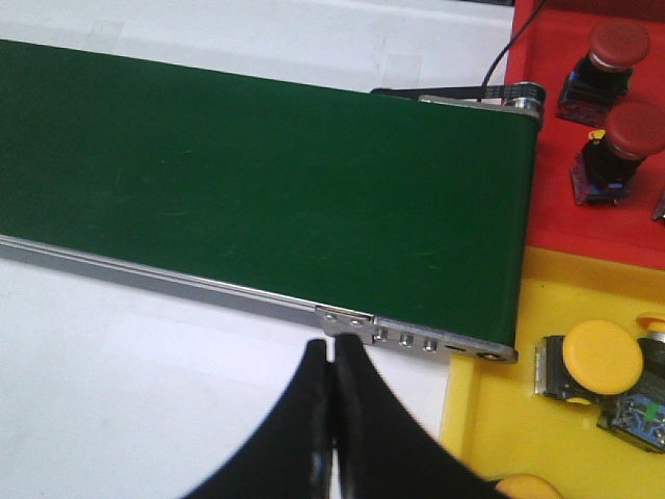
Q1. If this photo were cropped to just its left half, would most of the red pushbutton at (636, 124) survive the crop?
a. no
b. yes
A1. a

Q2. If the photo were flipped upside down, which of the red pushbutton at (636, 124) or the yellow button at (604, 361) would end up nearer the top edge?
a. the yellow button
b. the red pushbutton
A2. a

